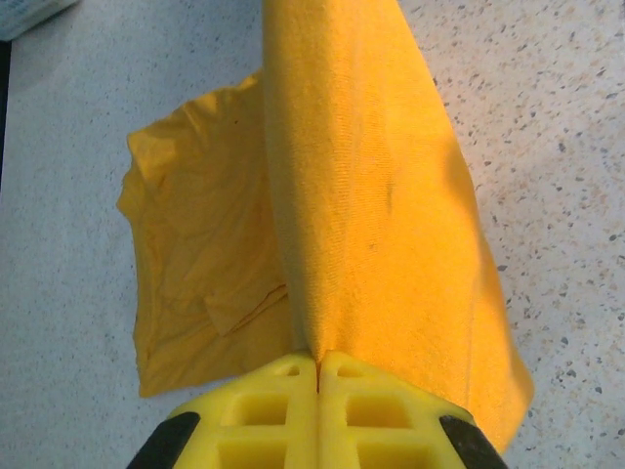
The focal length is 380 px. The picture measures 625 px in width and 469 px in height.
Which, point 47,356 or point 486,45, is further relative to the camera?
point 47,356

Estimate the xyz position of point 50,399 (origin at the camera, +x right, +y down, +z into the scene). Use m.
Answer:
(-0.302, 0.190, 0.433)

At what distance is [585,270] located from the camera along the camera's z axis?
7.74 inches

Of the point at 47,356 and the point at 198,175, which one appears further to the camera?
the point at 47,356

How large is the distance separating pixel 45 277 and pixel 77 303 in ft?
0.256

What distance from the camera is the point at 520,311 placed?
21.0cm

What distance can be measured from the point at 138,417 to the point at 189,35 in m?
0.368

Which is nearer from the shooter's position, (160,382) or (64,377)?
(160,382)

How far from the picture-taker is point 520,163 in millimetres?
215

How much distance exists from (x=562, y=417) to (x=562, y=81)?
0.594 ft

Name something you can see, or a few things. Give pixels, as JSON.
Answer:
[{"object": "t-shirt", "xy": [371, 195]}]

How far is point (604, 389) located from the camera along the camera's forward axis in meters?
0.189

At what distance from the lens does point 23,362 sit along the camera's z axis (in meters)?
0.467

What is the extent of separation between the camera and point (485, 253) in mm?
211

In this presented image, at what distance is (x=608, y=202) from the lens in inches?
7.64

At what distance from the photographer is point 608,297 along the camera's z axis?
191 mm

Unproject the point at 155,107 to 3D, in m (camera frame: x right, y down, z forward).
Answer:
(-0.157, -0.126, 0.379)

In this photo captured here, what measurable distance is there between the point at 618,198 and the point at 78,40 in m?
0.567
